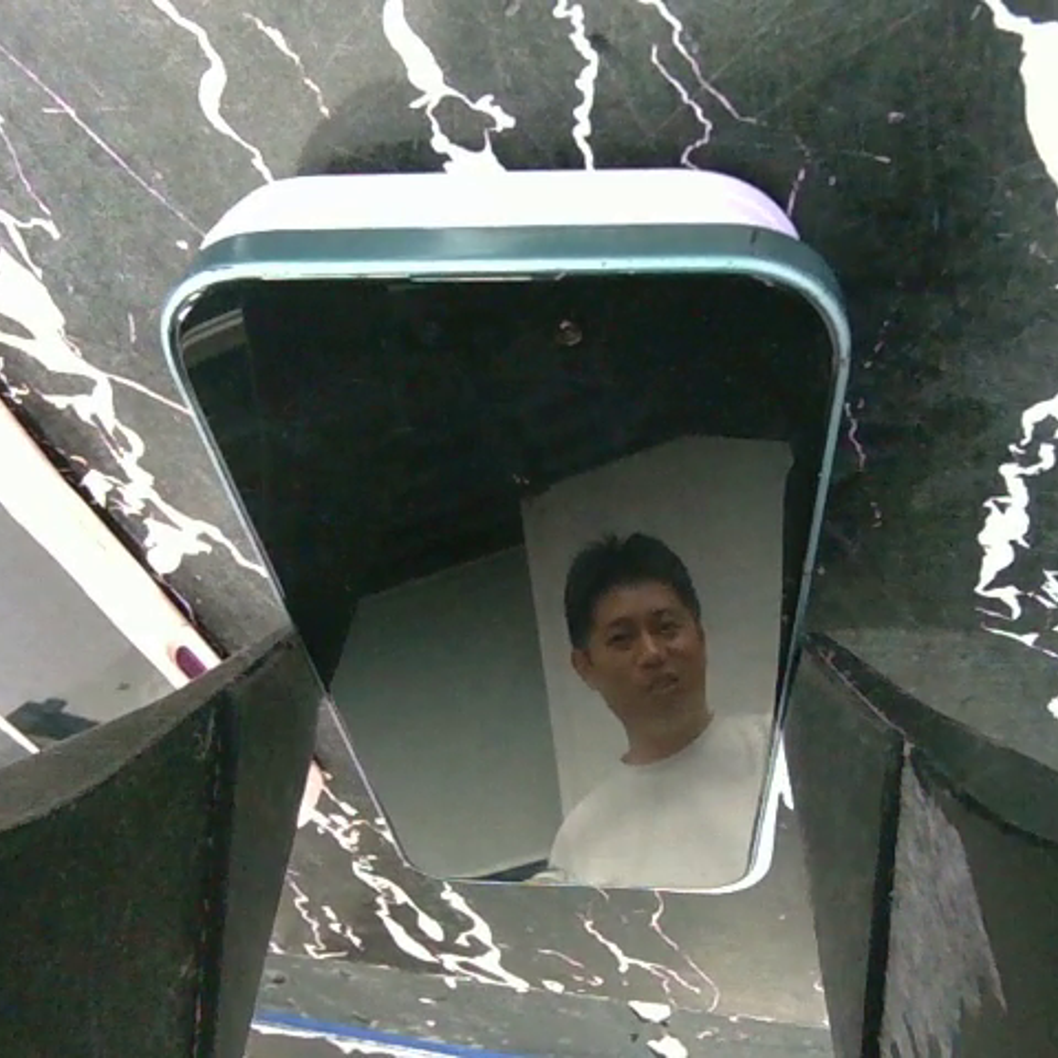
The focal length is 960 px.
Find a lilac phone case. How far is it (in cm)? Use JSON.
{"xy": [503, 201], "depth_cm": 10.4}
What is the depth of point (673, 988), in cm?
27.2
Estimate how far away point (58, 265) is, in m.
0.146
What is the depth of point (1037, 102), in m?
0.097
